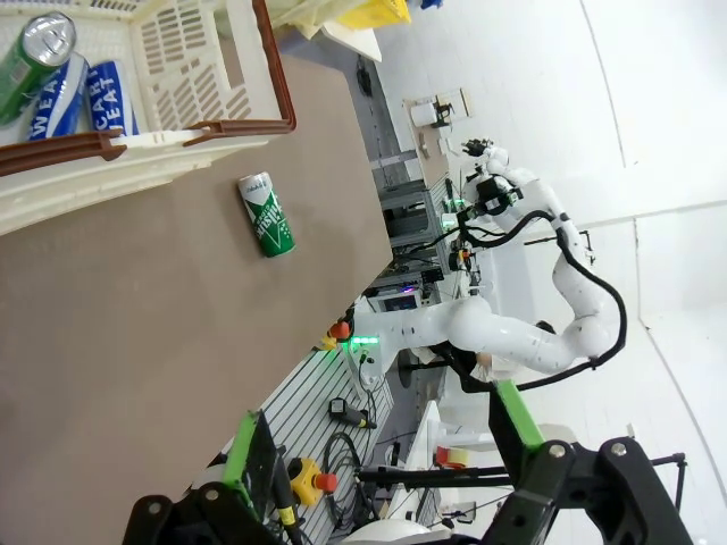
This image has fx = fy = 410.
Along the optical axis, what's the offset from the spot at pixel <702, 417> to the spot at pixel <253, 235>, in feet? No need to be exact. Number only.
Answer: -6
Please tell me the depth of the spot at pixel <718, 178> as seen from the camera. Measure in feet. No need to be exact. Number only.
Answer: 11
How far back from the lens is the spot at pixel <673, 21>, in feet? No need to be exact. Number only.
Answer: 9
